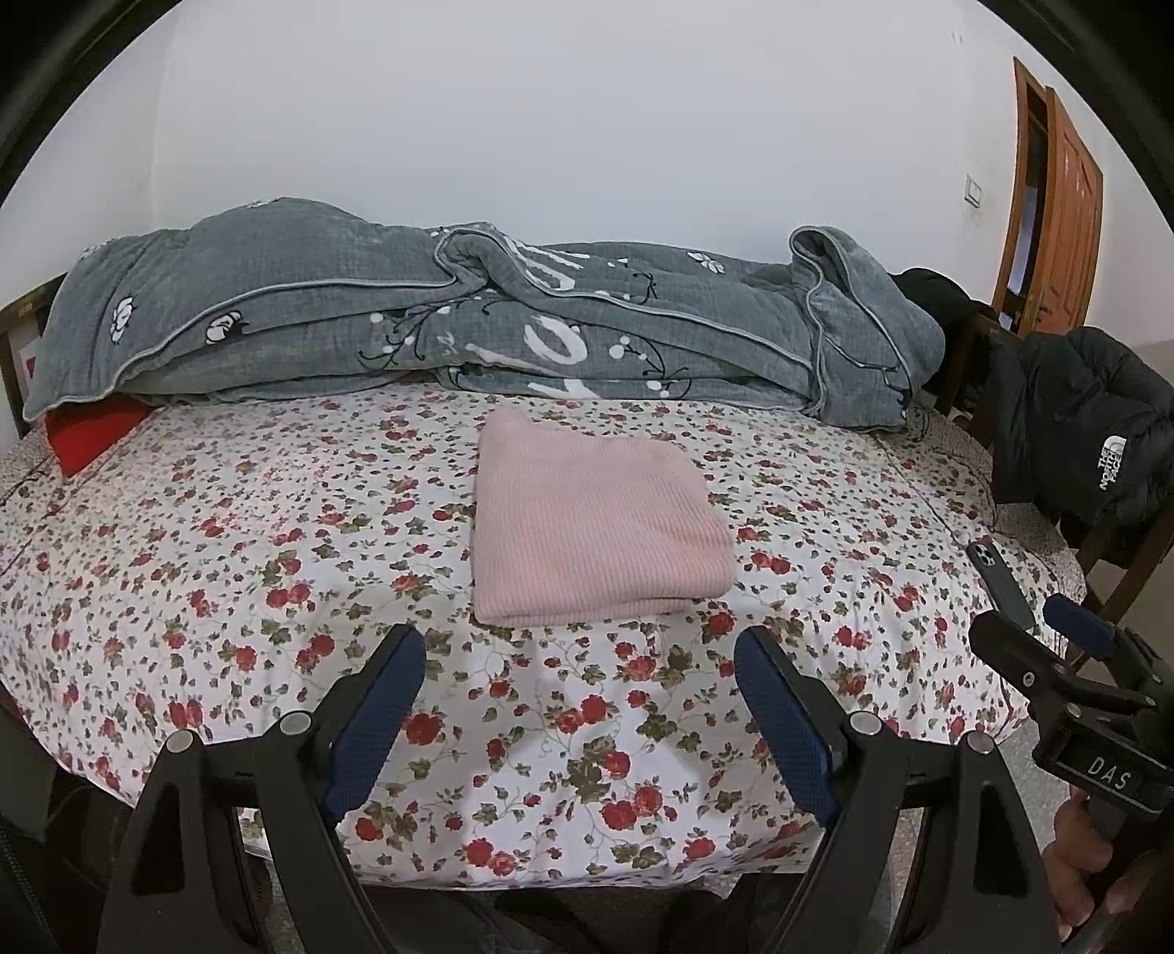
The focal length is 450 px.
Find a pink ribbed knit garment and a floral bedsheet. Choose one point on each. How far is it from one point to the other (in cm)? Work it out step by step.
Pink ribbed knit garment: at (585, 528), depth: about 34.4 cm
Floral bedsheet: at (230, 561), depth: about 32.4 cm
Gap across the image: about 32.9 cm
Depth gap = 34.4 - 32.4 = 2.0 cm
Straight-line distance = sqrt(gap across the image^2 + depth gap^2) = sqrt(32.9^2 + 2.0^2) = 33.0 cm
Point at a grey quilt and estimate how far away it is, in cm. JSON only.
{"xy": [287, 296], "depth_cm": 48.2}
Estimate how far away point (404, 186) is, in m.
0.686
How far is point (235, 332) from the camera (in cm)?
47.1
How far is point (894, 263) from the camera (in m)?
0.860
